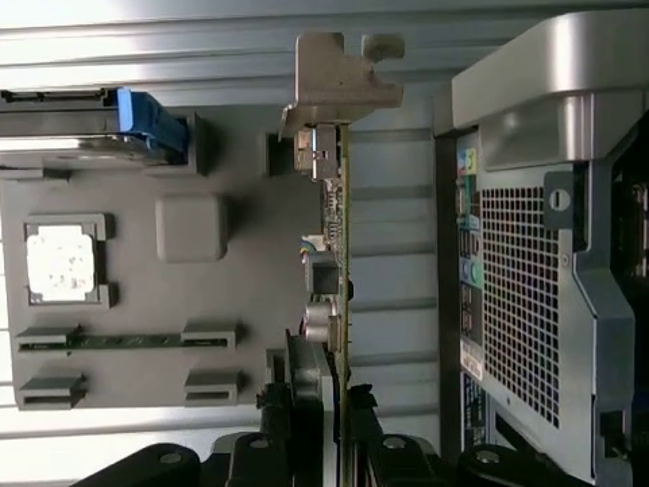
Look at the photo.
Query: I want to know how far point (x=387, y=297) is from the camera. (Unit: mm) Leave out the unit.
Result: 381
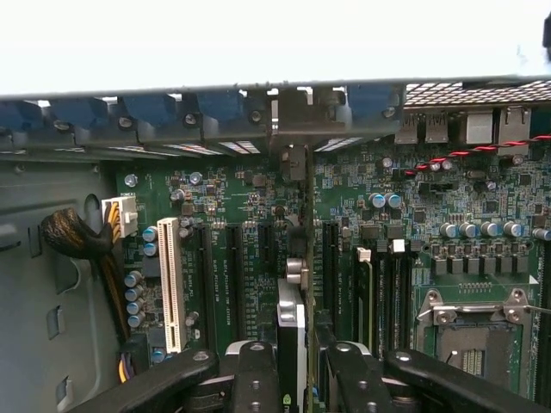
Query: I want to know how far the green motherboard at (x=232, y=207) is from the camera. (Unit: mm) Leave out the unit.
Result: 217
